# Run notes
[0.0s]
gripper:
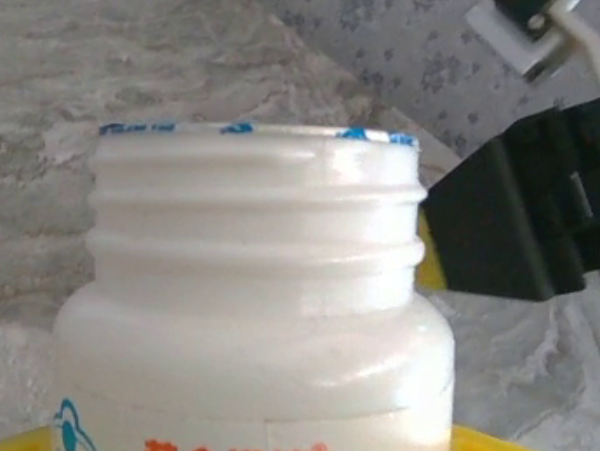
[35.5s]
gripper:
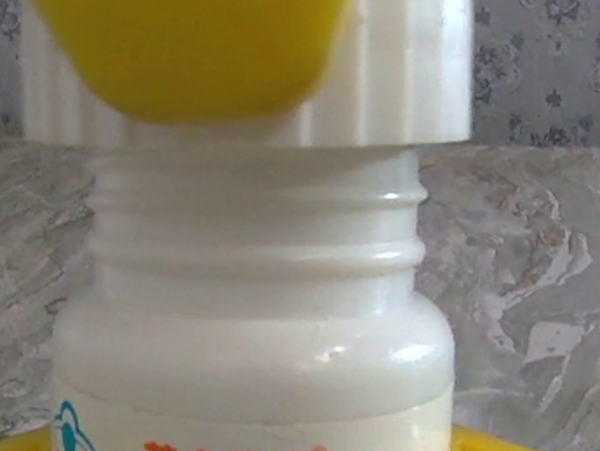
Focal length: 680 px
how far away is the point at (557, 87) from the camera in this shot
approximately 55.1 centimetres

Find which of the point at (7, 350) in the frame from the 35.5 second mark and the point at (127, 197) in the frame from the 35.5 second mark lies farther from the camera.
the point at (7, 350) in the frame from the 35.5 second mark

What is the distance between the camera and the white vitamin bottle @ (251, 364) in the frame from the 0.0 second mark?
approximately 6.1 centimetres

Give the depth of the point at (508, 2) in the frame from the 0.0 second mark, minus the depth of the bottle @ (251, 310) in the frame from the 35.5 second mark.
21.9 centimetres

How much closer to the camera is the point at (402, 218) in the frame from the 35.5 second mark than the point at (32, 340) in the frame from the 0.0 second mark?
28.0 centimetres

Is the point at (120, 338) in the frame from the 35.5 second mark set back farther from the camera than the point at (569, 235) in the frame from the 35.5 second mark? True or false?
false

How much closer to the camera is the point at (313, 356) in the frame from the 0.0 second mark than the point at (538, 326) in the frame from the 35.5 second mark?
25.6 centimetres

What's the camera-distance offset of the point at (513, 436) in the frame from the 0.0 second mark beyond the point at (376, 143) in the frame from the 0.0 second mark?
approximately 40.3 centimetres

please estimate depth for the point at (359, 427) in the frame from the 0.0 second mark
approximately 6.3 centimetres

